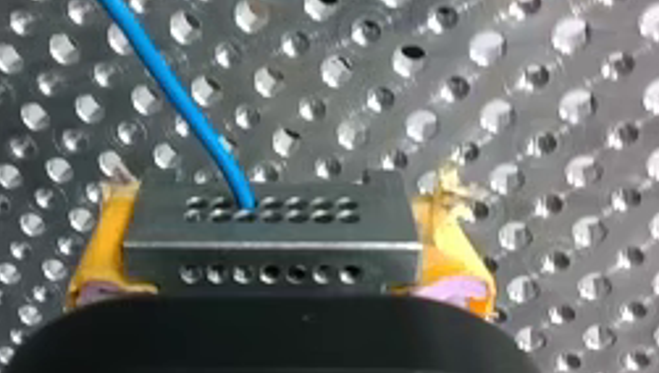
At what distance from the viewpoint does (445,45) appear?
20.9cm

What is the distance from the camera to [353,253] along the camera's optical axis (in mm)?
111

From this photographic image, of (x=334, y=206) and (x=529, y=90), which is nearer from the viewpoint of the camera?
(x=334, y=206)

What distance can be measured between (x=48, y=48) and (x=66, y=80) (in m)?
0.011

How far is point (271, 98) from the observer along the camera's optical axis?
22.6cm

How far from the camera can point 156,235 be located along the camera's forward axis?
0.113m

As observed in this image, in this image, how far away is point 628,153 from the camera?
21.7 cm

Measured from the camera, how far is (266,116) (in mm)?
229

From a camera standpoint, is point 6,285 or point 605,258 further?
point 6,285

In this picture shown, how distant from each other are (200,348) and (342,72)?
0.149 m

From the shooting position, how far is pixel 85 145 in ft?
0.814

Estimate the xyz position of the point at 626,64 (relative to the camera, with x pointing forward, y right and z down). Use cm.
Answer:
(20.5, 7.4, -3.1)

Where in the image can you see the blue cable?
[129,27]

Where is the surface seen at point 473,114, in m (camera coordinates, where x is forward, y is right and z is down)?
(0.218, 0.039, -0.020)

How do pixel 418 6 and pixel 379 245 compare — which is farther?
pixel 418 6

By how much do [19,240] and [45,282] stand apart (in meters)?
0.019

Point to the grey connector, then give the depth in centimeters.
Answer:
(266, 229), 11.3 centimeters

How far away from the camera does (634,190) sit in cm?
22.3

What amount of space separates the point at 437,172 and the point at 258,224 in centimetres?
11.7
